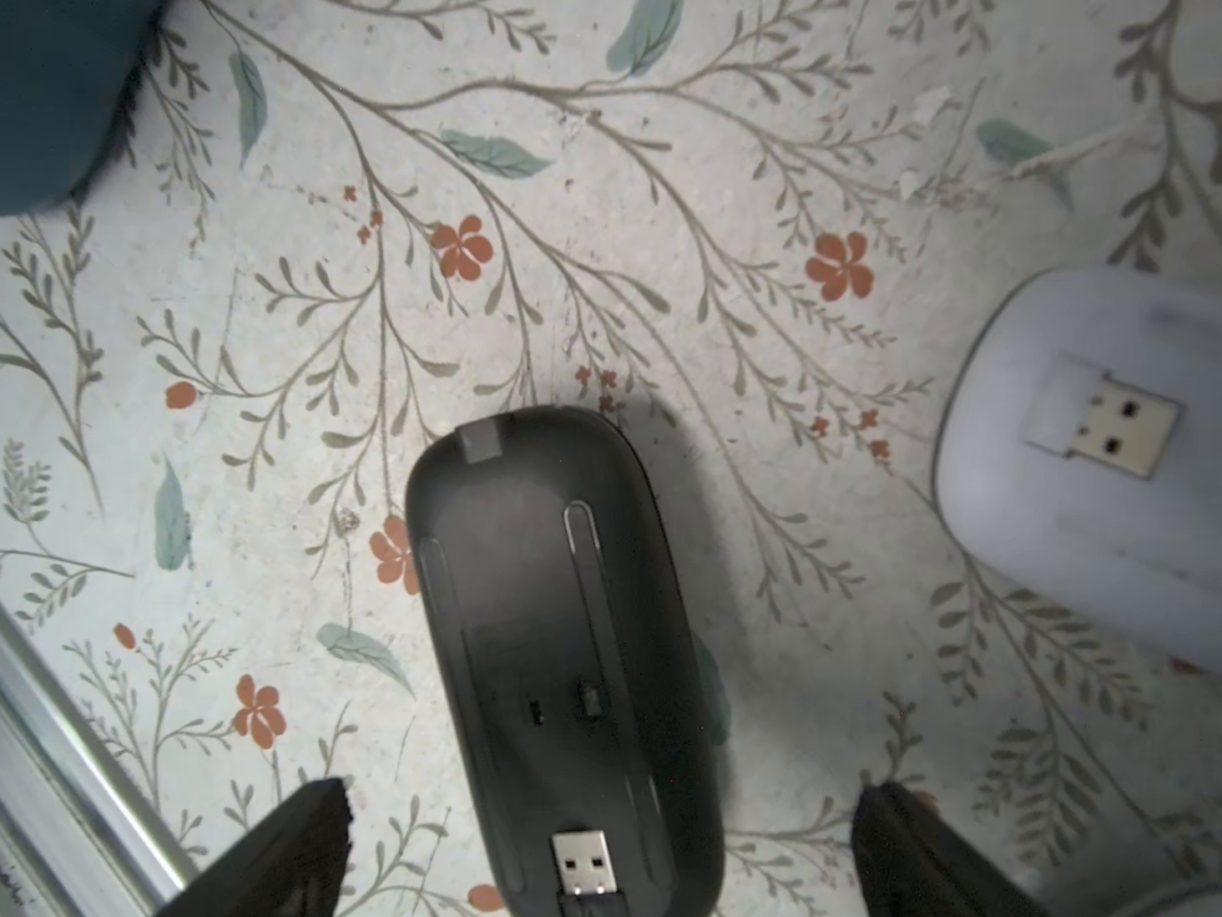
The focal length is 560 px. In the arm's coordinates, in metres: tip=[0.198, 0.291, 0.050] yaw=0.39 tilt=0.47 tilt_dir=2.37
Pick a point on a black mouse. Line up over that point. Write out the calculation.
Black mouse: at (566, 678)
Spot straight below the gripper: (623, 772)
Offset right in the picture ≈ -0.011 m
Offset up in the picture ≈ 0.018 m
Picture right, in the arm's axes = (cos(yaw), sin(yaw)) = (cos(0.39), sin(0.39)) = (0.925, 0.380)
Picture up, in the arm's axes = (-sin(yaw), cos(yaw)) = (-0.380, 0.925)
Move = offset right × picture right + offset up × picture up = -0.011 × (0.925, 0.380) + 0.018 × (-0.380, 0.925) = (-0.017, 0.012) m
New position = tip + move = (0.198, 0.291) + (-0.017, 0.012) = (0.181, 0.303) m
Length of the move = √((-0.017)² + 0.012²) = 0.021 m
Lined up already (within 0.02 m)? 0.021 ≥ 0.02, so no
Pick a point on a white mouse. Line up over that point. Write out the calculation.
White mouse: at (1184, 536)
Spot straight below the gripper: (623, 772)
Offset right in the picture ≈ 0.090 m
Offset up in the picture ≈ 0.045 m
Picture right, in the arm's axes = (cos(yaw), sin(yaw)) = (cos(0.39), sin(0.39)) = (0.925, 0.380)
Picture up, in the arm's axes = (-sin(yaw), cos(yaw)) = (-0.380, 0.925)
Move = offset right × picture right + offset up × picture up = 0.090 × (0.925, 0.380) + 0.045 × (-0.380, 0.925) = (0.066, 0.076) m
New position = tip + move = (0.198, 0.291) + (0.066, 0.076) = (0.264, 0.367) m
Length of the move = √(0.066² + 0.076²) = 0.101 m
Lined up already (within 0.02 m)? 0.101 ≥ 0.02, so no
